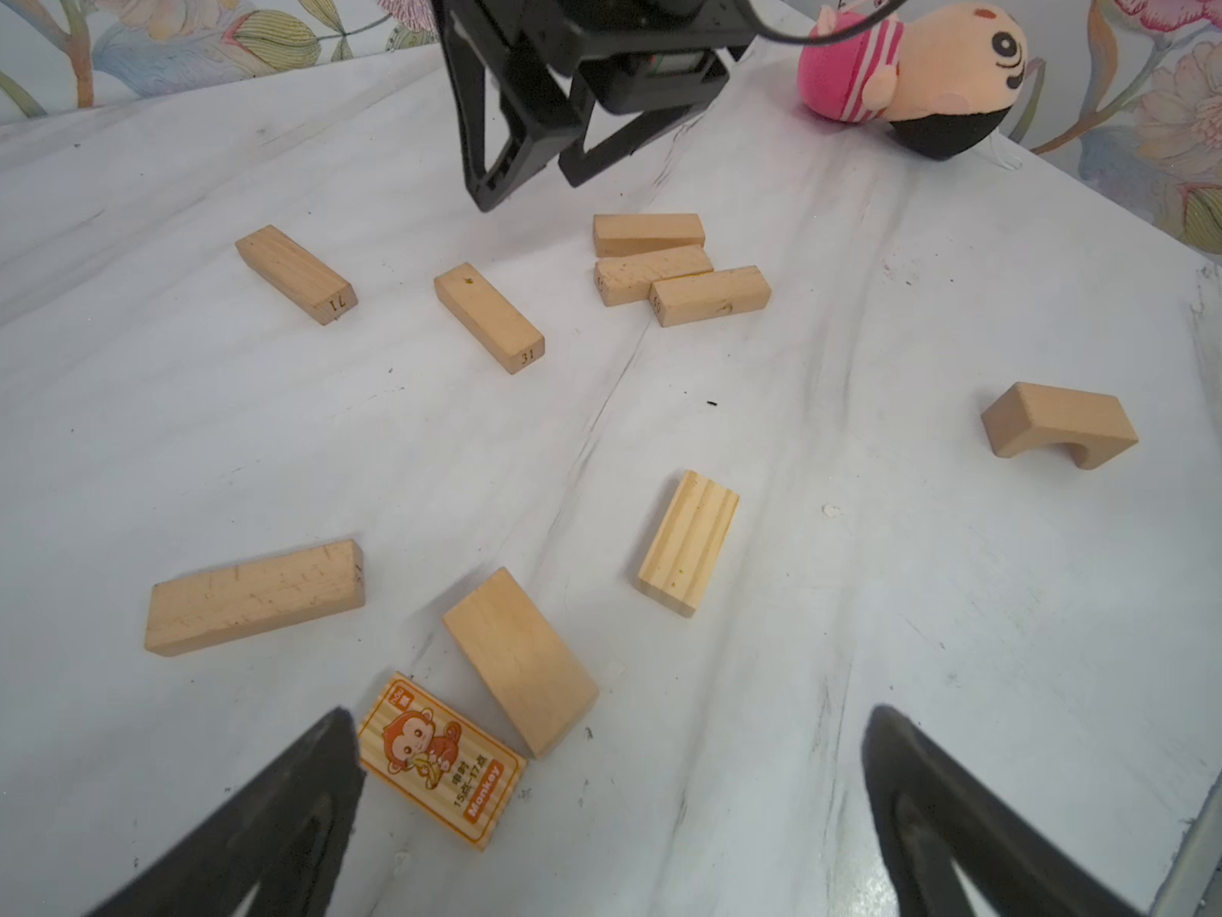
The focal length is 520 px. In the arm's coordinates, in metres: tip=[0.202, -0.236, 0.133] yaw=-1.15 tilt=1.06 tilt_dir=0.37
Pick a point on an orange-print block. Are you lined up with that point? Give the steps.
Orange-print block: pixel (424, 750)
Where the gripper would land if it went straight down: (577, 781)
Offset right in the image ≈ -0.056 m
Offset up in the image ≈ 0.009 m
Image right, in the arm's axes = (cos(yaw), sin(yaw)) = (cos(-1.15), sin(-1.15)) = (0.408, -0.913)
Image up, in the arm's axes = (-sin(yaw), cos(yaw)) = (0.913, 0.408)
Move = offset right × image right + offset up × image up = -0.056 × (0.408, -0.913) + 0.009 × (0.913, 0.408) = (-0.015, 0.055) m
Target = tip + move = (0.202, -0.236) + (-0.015, 0.055) = (0.187, -0.181) m
Length of the move = √((-0.015)² + 0.055²) = 0.057 m
Lined up (within 0.02 m)? 0.057 ≥ 0.02, so no
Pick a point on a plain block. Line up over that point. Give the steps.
Plain block: pixel (231, 603)
Where the gripper would land if it went straight down: (577, 781)
Offset right in the image ≈ -0.141 m
Offset up in the image ≈ 0.058 m
Image right, in the arm's axes = (cos(yaw), sin(yaw)) = (cos(-1.15), sin(-1.15)) = (0.408, -0.913)
Image up, in the arm's axes = (-sin(yaw), cos(yaw)) = (0.913, 0.408)
Move = offset right × image right + offset up × image up = -0.141 × (0.408, -0.913) + 0.058 × (0.913, 0.408) = (-0.005, 0.152) m
Target = tip + move = (0.202, -0.236) + (-0.005, 0.152) = (0.197, -0.084) m
Length of the move = √((-0.005)² + 0.152²) = 0.152 m
Lined up already (within 0.02 m)? 0.152 ≥ 0.02, so no
